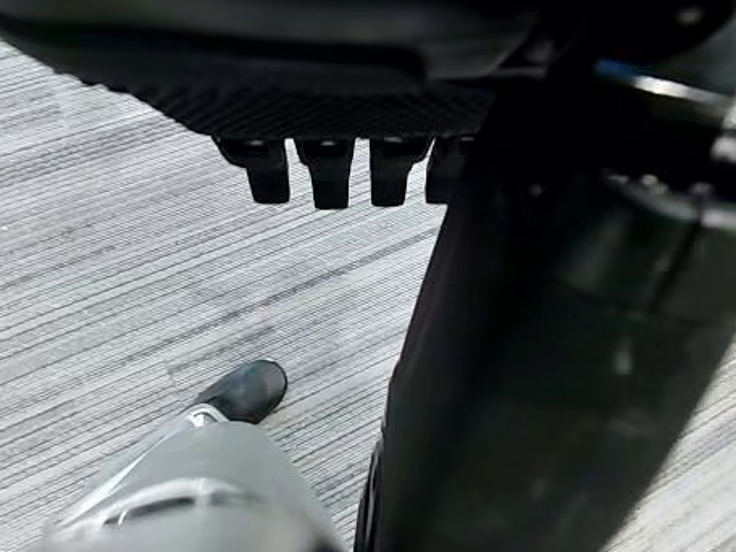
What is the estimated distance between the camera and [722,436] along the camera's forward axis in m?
0.693

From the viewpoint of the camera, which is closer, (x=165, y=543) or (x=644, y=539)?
(x=165, y=543)

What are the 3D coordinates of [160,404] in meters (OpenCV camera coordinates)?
(-0.236, 0.146, 0.551)

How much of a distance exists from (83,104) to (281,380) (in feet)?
1.388

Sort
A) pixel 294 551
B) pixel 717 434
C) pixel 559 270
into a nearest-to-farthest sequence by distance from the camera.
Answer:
pixel 559 270
pixel 294 551
pixel 717 434

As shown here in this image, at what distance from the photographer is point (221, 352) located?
57.6 cm

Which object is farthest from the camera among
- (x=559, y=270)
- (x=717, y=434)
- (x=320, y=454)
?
(x=717, y=434)

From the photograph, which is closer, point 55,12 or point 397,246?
point 55,12

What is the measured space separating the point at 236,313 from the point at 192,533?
0.451 metres

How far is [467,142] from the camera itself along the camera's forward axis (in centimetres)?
10.7

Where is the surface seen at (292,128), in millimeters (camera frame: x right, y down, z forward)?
(-12, -24, 79)

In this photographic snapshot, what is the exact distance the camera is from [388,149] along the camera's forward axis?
13.3 cm

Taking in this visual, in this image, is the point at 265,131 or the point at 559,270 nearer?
the point at 559,270

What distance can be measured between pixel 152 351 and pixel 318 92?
56.5cm

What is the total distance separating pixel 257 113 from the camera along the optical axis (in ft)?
0.238

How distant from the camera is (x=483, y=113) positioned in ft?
0.215

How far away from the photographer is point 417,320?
6.3cm

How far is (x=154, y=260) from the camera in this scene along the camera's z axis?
0.579 metres

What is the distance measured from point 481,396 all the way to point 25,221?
659mm

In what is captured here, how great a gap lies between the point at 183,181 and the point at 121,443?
313 mm

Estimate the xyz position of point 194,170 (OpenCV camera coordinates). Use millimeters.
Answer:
(-220, -133, 610)

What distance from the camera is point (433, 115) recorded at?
6.9cm

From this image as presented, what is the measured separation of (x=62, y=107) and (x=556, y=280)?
0.706 metres
